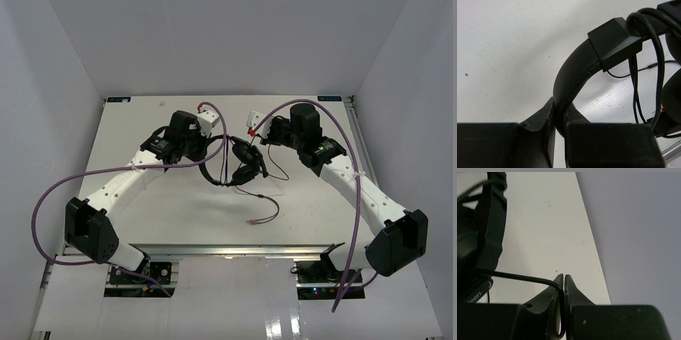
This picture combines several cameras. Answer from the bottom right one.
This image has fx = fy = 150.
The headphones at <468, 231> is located 3.4 in from the end effector's fingertips.
